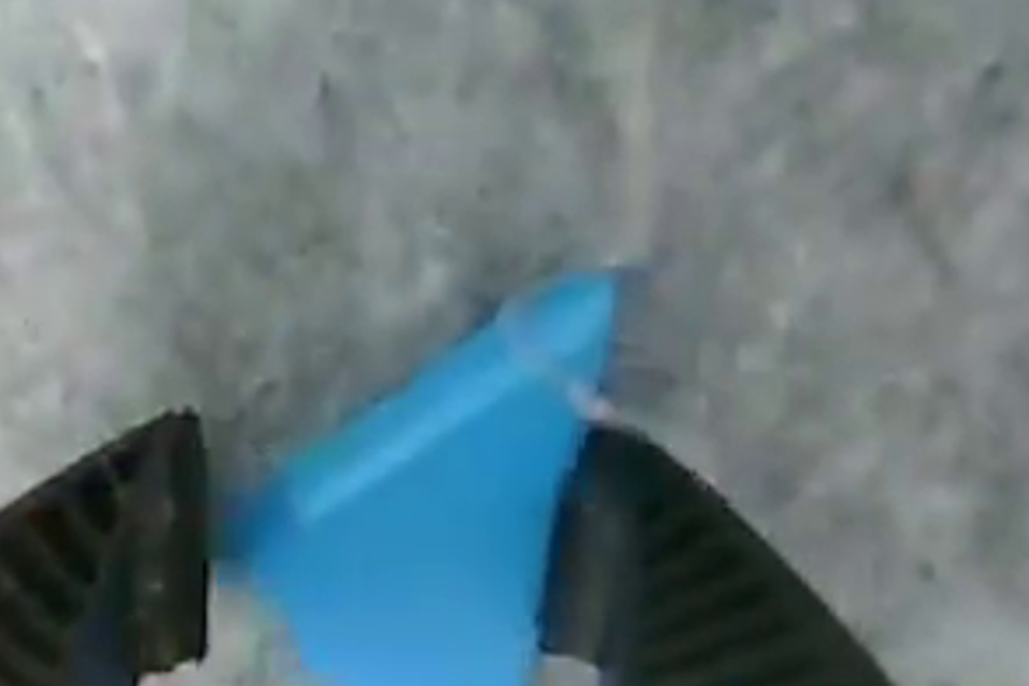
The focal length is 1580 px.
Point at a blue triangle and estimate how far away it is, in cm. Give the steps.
Pixel: (397, 540)
Edges: (264, 490), (543, 557)
Apparent size = √((543 - 264)² + (557 - 490)²) = 287 px
Actual size ≈ 2.2 cm
Depth = focal length × actual size / apparent size = 1580 × 2.2 / 287 = 12.1 cm
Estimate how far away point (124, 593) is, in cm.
11.1
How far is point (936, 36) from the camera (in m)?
0.112
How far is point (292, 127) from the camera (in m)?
0.114
